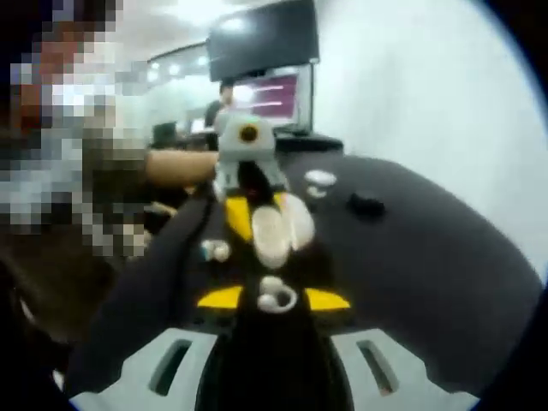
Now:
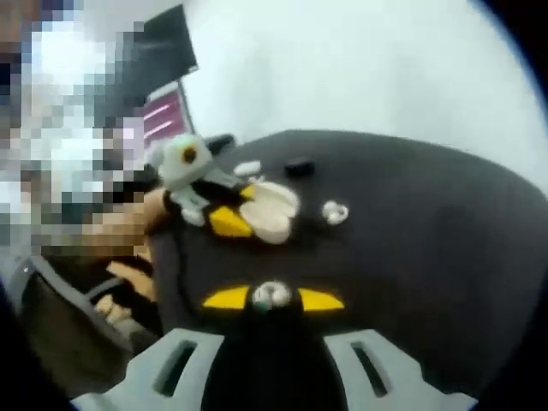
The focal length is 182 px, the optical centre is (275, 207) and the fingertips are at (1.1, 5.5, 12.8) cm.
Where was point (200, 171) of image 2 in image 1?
[253, 154]
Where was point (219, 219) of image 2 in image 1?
[231, 207]
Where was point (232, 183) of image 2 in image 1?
[276, 181]
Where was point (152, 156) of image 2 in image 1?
[220, 120]
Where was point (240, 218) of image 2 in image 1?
[248, 218]
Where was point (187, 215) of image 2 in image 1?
[214, 187]
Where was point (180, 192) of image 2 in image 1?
[224, 163]
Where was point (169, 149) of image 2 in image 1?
[233, 119]
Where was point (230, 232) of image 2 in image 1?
[235, 226]
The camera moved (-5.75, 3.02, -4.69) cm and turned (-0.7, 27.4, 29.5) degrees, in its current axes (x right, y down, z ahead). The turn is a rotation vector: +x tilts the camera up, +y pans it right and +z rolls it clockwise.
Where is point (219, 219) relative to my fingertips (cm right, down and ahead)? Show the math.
Same point in image 1: (231, 207)
Lens distortion: small
Corrected for the turn = (231, 207) rotated by (0.7, -27.4, -29.5) degrees = (129, 259)
Disparity in x = 129 - 219 = -90 px
Pixels from centre = 129 - 275 = -146 px
Depth = (focal length · move right - pixels from centre · move ahead) / disparity = (182 · (-5.75) - (-146) · (-4.69)) / (-90) = (-1046.5 - 684.74) / (-90) = -1731.24 / (-90) = 19.2 cm
Right of the camera ≈ -6.1 cm
Down from the camera ≈ 1.3 cm
From the fingertips = (right, down, depth) - fingertips = (-6.1, 1.3, 19.2) - (1.1, 5.5, 12.8) = (-7.2, -4.2, 6.4) cm
If I closed now, would that point be between the fingertips? no
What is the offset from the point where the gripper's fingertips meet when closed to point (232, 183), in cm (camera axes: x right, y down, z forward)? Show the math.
Same point in image 1: (276, 181)
Lens distortion: small
Corrected for the turn = (276, 181) rotated by (0.7, -27.4, -29.5) degrees = (170, 203)
Disparity in x = 170 - 232 = -62 px
Pixels from centre = 170 - 275 = -105 px
Depth = (focal length · move right - pixels from centre · move ahead) / disparity = (182 · (-5.75) - (-105) · (-4.69)) / (-62) = (-1046.5 - 492.45) / (-62) = -1538.95 / (-62) = 24.8 cm
Right of the camera = (x - centre x) · depth / focal length = (232 - 275) · 24.8 / 182 = -5.9 cm
Down from the camera = (y - centre y) · depth / focal length = (183 - 207) · 24.8 / 182 = -3.3 cm
From the fingertips = (right, down, depth) - fingertips = (-5.9, -3.3, 24.8) - (1.1, 5.5, 12.8) = (-7.0, -8.8, 12.0) cm
If I closed now, would that point be between the fingertips? no
